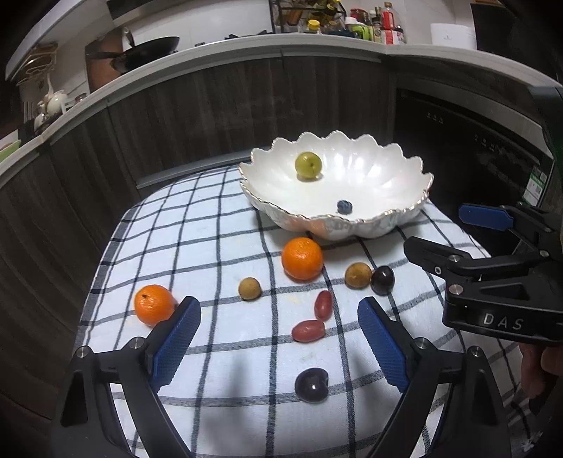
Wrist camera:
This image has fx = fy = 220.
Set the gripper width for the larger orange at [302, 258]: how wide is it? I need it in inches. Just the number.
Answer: 1.7
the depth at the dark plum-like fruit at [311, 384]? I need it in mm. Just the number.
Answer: 129
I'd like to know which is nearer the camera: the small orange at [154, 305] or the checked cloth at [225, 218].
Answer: small orange
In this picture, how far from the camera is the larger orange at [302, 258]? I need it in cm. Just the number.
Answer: 21.3
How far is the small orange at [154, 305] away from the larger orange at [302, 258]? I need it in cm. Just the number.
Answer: 15.7
